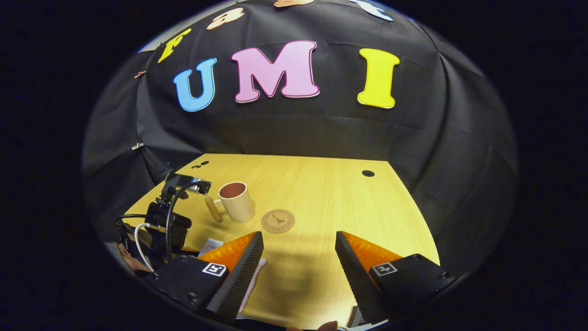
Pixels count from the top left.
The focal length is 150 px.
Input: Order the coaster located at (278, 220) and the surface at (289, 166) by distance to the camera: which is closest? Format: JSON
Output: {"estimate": "coaster located at (278, 220)"}
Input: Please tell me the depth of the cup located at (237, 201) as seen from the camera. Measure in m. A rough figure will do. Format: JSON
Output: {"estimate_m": 0.32}
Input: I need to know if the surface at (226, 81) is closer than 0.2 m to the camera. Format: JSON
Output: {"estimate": false}
